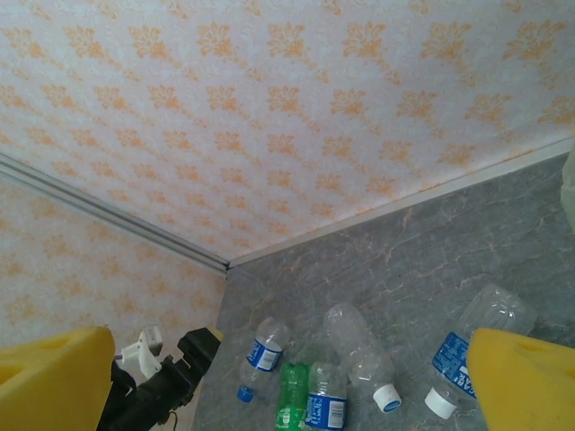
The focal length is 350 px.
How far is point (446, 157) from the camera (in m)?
0.564
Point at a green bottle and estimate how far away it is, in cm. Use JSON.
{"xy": [290, 417], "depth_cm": 52.6}
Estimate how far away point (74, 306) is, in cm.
75.9
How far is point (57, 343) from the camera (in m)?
0.081
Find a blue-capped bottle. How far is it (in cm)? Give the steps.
Position in the image: (272, 336)
Opposite edges: (241, 399), (280, 321)
Size in pixels = √((280 − 241)² + (399 − 321)²) = 87 px
Physical size ≈ 15.9 cm
Distance = focal length × physical size ÷ size in pixels = 350 × 15.9 ÷ 87 = 64.0 cm
